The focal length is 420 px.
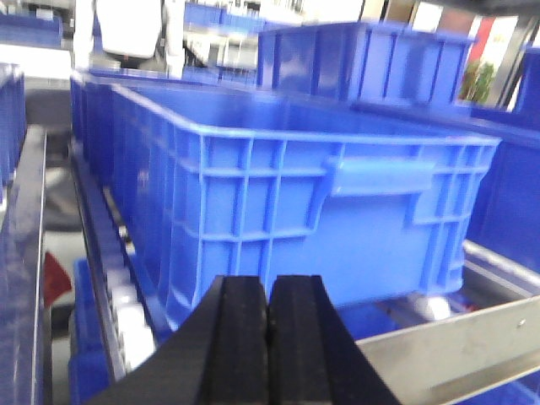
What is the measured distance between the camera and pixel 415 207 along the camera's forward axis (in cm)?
39.1

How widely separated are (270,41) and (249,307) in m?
0.984

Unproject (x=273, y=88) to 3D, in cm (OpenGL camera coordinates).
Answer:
(3.3, 23.6, -101.8)

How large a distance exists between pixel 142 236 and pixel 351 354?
38.9cm

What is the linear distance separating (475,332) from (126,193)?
0.405 metres

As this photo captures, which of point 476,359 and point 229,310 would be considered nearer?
point 229,310

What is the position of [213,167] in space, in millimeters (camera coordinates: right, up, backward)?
(-33, 12, -292)

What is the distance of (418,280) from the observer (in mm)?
433

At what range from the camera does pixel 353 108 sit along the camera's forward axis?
32.97 inches

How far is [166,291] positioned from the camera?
0.361 metres

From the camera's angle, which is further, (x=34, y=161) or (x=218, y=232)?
(x=34, y=161)

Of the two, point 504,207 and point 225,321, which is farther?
point 504,207

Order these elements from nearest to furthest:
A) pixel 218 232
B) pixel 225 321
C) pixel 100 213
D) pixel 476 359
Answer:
pixel 225 321
pixel 218 232
pixel 476 359
pixel 100 213

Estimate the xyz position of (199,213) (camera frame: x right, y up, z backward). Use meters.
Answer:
(-0.044, -0.021, -0.301)

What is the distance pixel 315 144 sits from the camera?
31.9cm

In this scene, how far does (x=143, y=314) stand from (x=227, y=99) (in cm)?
43.7

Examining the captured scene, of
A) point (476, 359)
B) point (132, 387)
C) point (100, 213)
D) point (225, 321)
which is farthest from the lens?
point (100, 213)

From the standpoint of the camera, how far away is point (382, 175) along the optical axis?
33.9 cm

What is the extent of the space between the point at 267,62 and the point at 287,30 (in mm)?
89

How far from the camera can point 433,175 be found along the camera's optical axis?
39.1 cm

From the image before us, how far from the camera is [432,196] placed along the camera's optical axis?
0.401 metres

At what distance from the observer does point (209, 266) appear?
1.036 ft

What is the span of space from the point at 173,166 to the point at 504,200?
46.3 cm
